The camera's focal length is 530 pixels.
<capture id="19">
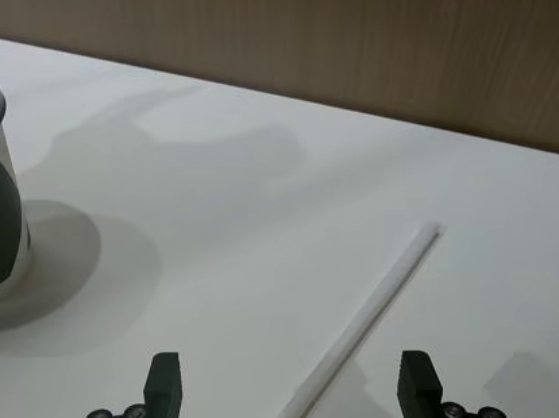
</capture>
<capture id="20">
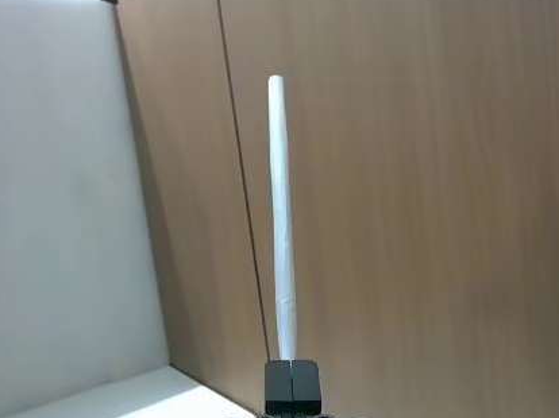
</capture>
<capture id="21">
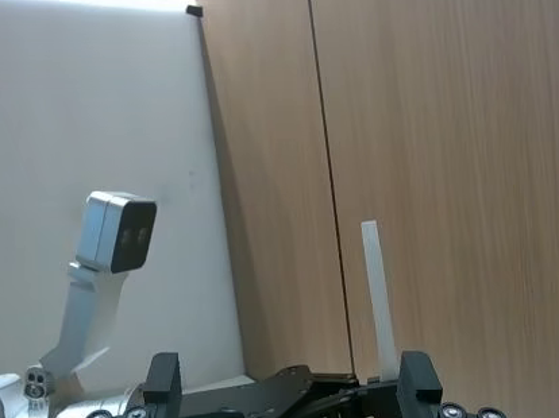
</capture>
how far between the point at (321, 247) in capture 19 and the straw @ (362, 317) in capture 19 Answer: They're about 5.0 cm apart.
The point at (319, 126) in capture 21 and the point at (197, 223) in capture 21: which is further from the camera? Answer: The point at (197, 223) in capture 21, it's more distant.
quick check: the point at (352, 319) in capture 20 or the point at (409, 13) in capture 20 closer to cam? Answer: That's the point at (409, 13) in capture 20.
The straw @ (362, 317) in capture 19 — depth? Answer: Looks like 25.7 cm.
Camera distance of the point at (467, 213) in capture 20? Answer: 39.7 cm or so.
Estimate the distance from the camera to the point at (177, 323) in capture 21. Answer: The point at (177, 323) in capture 21 sits about 90.7 cm away.
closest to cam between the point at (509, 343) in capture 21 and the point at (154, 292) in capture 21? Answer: The point at (509, 343) in capture 21 is the nearer one.
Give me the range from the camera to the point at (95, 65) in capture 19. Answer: Roughly 44.2 cm from the viewpoint.
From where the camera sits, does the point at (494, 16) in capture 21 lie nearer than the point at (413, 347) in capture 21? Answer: Yes.
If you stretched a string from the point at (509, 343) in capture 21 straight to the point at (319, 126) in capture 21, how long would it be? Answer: approx 33.2 cm
